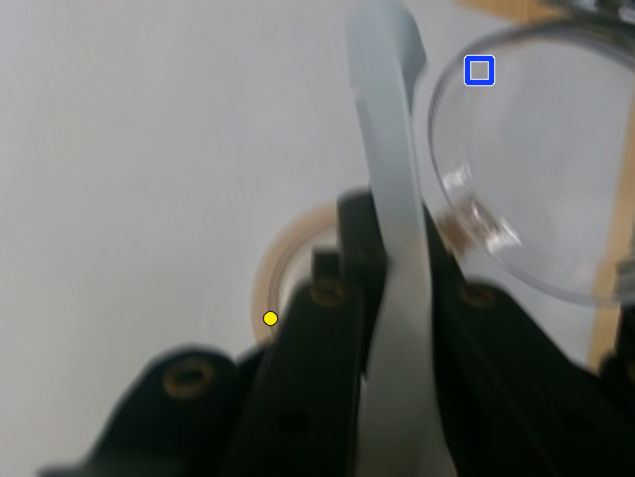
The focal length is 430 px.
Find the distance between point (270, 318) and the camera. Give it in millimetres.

157 mm.

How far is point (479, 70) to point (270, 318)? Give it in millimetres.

105 mm.

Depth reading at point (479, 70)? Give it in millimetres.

109 mm.

